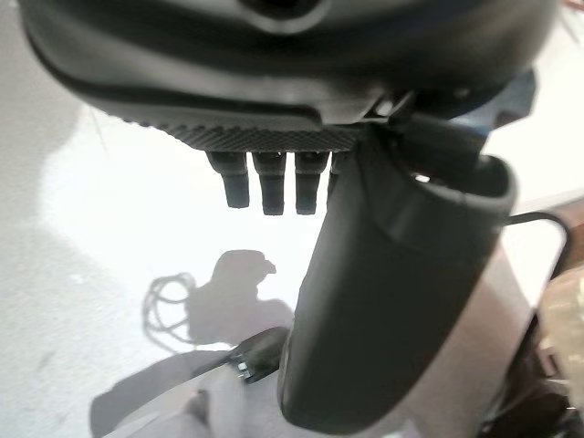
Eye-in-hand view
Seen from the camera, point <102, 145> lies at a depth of 59.9 centimeters.
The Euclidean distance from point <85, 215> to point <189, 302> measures 25.2 centimeters.
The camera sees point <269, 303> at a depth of 55.0 centimeters.
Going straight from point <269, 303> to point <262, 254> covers 9.4 centimeters.
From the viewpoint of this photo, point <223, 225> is 58.7 centimeters away.
